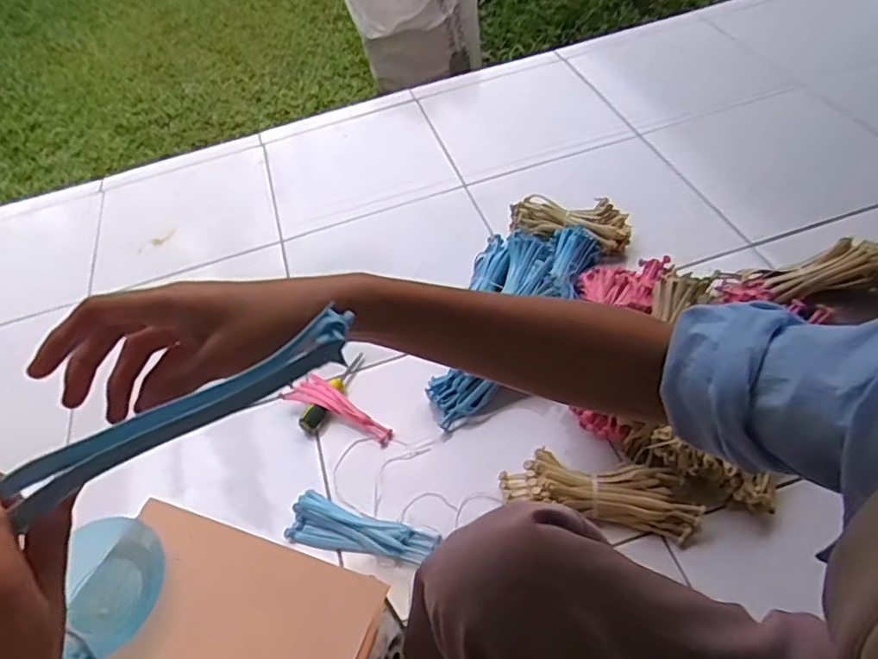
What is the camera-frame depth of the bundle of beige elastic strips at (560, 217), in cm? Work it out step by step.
Edges: (511, 205), (631, 235)
Actual span parallel to the image plane ≈ 22.4 cm
Apparent span = √((631 − 511)² + (235 − 205)²) = 124 px
Focal length ≈ 630 px
Distance = focal length × actual span / apparent span = 630 × 22.4 / 124 = 113.8 cm
